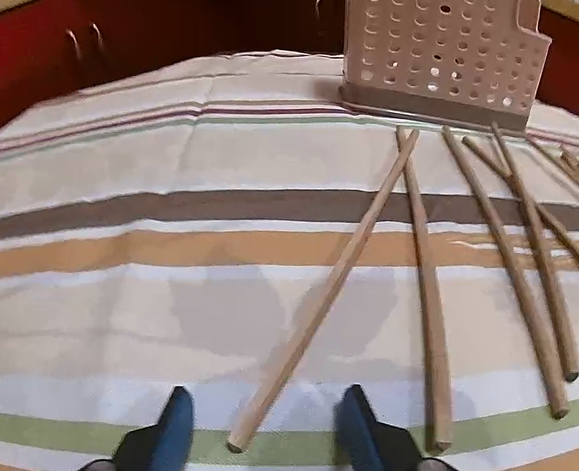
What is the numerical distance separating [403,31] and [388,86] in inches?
2.06

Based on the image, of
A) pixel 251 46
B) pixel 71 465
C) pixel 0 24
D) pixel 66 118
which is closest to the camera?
pixel 71 465

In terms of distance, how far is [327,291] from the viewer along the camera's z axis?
16.2 cm

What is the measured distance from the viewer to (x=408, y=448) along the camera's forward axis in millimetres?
80

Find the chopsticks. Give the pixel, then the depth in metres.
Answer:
(326, 291), 0.162 metres

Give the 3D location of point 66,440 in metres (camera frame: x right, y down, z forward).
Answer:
(-0.079, 0.069, 0.105)

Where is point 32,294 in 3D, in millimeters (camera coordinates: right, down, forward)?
(-125, 24, 157)

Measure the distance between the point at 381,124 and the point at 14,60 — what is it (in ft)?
1.984

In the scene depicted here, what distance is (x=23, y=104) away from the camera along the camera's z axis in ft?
1.756

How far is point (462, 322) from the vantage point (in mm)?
151

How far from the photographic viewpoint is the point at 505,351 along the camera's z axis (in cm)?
13.9

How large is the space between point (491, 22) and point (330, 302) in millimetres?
273

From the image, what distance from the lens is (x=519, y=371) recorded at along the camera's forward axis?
0.432 feet

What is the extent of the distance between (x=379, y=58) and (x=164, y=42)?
703 millimetres

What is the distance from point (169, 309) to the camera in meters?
0.153

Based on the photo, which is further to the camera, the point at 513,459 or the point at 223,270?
the point at 223,270

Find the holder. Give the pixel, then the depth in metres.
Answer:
(442, 46), 0.274 metres

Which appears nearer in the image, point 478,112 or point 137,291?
point 137,291

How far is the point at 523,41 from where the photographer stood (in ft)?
0.844
